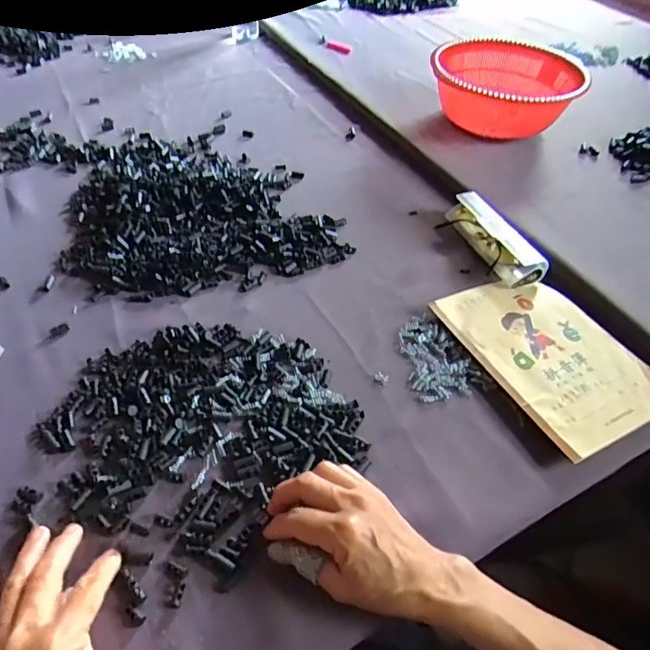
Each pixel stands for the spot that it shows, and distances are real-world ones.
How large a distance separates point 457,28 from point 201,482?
1.206 metres

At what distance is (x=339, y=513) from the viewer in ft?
1.073

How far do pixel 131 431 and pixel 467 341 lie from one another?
33.3 centimetres

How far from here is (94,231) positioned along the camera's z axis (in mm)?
598

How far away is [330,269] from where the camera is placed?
0.581 m

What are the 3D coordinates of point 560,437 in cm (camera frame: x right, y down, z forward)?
(20.5, 9.8, 42.5)

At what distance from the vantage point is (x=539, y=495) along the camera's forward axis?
40.0 cm

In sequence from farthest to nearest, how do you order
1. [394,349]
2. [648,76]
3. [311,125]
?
1. [648,76]
2. [311,125]
3. [394,349]

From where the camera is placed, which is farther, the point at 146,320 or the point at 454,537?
the point at 146,320

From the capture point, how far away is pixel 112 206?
0.606 meters

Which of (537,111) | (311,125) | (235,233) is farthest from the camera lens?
(311,125)

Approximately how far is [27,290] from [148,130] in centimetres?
37.9

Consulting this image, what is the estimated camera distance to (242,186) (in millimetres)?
659

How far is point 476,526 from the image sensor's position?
0.386 m

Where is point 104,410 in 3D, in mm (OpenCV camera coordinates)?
(-199, 77, 439)

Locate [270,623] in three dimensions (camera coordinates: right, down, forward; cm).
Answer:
(-3.8, 20.5, 33.5)

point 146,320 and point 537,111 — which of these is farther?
point 537,111

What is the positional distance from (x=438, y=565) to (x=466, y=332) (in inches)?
9.72

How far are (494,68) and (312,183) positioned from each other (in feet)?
1.454

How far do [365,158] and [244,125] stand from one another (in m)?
0.219

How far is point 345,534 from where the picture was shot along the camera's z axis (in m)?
0.316

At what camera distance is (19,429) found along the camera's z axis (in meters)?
0.427

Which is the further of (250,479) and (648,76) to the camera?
(648,76)
